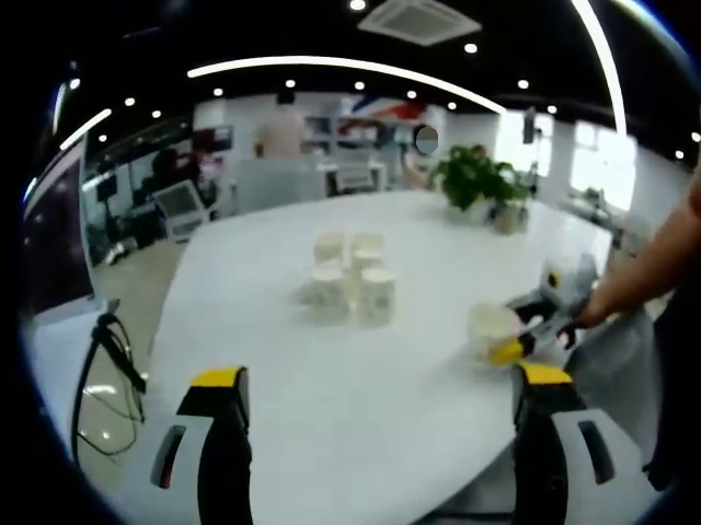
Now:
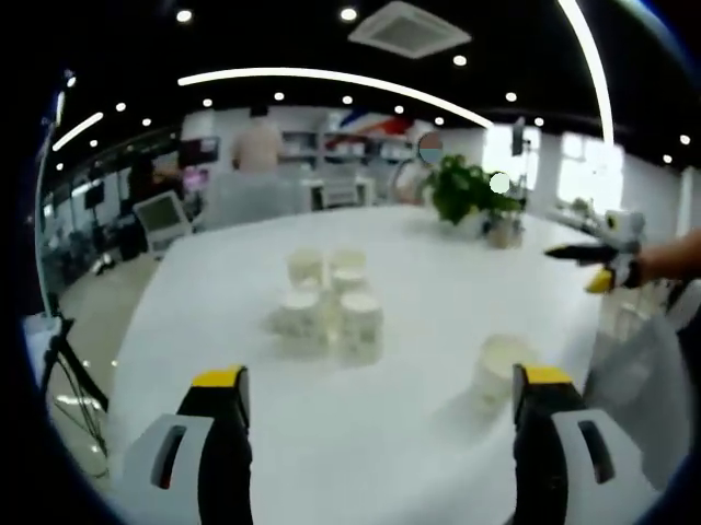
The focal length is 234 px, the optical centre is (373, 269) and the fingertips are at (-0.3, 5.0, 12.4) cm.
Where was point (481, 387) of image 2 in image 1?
[476, 347]
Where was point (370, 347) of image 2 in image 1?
[384, 311]
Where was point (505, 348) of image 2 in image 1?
[501, 316]
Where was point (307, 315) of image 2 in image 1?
[335, 286]
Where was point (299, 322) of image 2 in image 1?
[328, 292]
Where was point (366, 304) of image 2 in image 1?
[382, 276]
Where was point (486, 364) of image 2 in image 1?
[482, 328]
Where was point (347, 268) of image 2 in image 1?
[366, 248]
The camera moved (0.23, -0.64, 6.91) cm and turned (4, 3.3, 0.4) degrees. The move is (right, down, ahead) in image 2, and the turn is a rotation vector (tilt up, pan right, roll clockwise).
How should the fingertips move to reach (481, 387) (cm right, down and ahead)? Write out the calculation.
In image 1: (476, 347)
Lens distortion: too large to triangulate
Depth by eye ≈ 21.2 cm
Right of the camera ≈ 11.7 cm
Down from the camera ≈ 13.0 cm
From the fingertips = (right, down, depth) - fingertips = (11.7, 13.0, 21.2) - (-0.3, 5.0, 12.4) = (12.0, 8.0, 8.8) cm
Between the fingers? no
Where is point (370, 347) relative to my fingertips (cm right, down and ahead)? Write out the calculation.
In image 1: (384, 311)
Lens distortion: small
With the camera's turn undone = (384, 311) rotated by (-4, -3.3, -0.4) degrees = (371, 328)
Disparity in y = 328 - 347 = -19 px
Pixels from centre = 328 - 269 = 59 px
Depth = (focal length * move down - pixels from centre * move ahead) / disparity = (234 * (-0.64) - 59 * 6.91) / (-19) = (-149.76 - 407.69) / (-19) = -557.45 / (-19) = 29.3 cm
Right of the camera ≈ -0.4 cm
Down from the camera ≈ 10.2 cm
From the fingertips = (right, down, depth) - fingertips = (-0.4, 10.2, 29.3) - (-0.3, 5.0, 12.4) = (-0.1, 5.2, 16.9) cm
Between the fingers? no
